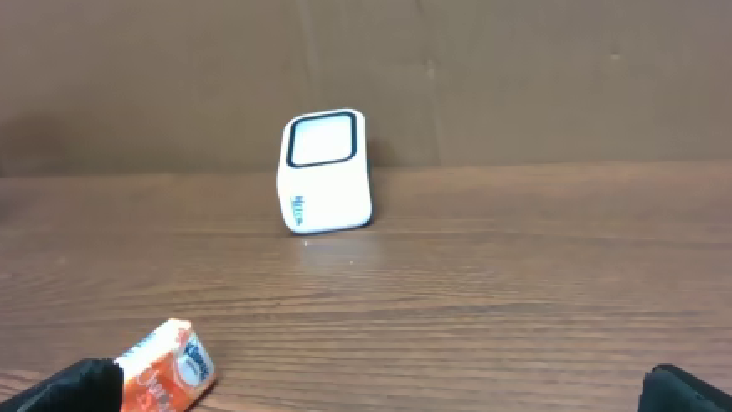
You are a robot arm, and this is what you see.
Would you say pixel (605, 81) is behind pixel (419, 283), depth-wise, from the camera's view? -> Yes
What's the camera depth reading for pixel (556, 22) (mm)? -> 531 mm
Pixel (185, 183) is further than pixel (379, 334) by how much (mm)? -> 347 mm
